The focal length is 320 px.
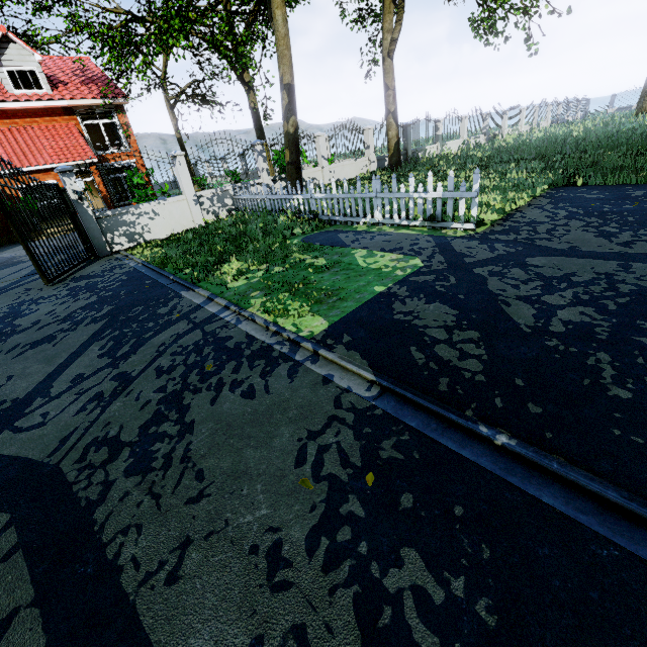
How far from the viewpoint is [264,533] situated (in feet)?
6.43

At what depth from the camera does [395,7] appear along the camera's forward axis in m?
18.3

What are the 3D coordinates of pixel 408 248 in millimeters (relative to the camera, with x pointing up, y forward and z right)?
(1401, 6016, 1589)

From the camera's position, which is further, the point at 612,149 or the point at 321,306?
the point at 612,149

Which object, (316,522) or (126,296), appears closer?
(316,522)

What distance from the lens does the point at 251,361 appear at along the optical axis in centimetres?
368

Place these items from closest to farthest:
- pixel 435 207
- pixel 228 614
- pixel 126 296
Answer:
pixel 228 614, pixel 126 296, pixel 435 207

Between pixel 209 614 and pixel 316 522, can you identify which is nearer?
pixel 209 614

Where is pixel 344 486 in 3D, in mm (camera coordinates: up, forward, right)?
(-1086, 2152, 138)

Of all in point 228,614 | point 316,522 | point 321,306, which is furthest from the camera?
point 321,306

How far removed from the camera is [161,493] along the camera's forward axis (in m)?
2.31

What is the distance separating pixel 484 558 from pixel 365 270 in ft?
14.1

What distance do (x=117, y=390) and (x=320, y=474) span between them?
2.58 metres

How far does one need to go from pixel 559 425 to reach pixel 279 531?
2057mm

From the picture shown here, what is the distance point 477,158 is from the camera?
1489cm

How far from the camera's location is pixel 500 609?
1.50m

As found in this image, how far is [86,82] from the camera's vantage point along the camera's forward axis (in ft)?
64.7

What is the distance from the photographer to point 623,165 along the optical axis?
8.27m

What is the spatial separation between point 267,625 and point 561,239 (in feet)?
20.3

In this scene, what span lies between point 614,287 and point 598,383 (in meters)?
1.81

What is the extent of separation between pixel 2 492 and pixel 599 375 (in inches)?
190

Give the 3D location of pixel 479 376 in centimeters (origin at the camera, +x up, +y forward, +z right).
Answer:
(-47, 286, 138)

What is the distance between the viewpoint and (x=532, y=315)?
346cm
